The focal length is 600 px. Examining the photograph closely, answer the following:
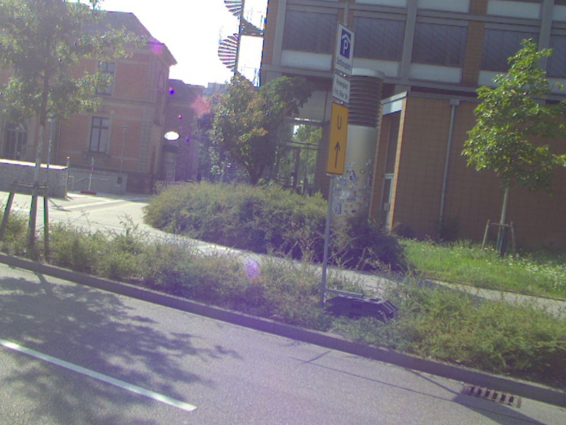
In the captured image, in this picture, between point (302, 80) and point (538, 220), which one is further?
point (302, 80)

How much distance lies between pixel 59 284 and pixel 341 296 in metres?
3.87

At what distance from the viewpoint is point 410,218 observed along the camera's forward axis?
21.0 metres

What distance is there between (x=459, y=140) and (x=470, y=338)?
49.0 feet

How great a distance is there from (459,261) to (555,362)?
757 centimetres

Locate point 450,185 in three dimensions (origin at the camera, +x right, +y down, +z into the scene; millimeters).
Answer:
(5447, -867, 20991)

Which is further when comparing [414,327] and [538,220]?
[538,220]

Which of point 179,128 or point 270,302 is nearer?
point 270,302

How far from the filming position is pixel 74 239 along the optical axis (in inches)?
370

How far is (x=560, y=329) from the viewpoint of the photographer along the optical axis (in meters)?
6.85

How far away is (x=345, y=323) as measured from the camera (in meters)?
7.60

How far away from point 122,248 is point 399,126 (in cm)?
1583

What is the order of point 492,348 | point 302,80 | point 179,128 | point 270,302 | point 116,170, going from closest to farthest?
point 492,348
point 270,302
point 302,80
point 116,170
point 179,128

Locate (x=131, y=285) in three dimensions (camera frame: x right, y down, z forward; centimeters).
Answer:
(-220, 102, 859)

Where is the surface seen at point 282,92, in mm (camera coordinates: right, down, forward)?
(-77, -5527, 28927)

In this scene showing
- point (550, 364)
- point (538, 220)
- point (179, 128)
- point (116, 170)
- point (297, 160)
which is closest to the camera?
point (550, 364)

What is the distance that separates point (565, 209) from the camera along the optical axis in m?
21.0

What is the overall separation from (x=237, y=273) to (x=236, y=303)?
487mm

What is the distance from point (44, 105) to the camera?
33.0 feet

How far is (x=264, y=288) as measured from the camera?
803 centimetres

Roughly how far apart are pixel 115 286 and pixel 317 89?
2802 centimetres

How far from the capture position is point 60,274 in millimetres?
8758

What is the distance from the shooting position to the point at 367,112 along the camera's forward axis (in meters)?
14.0
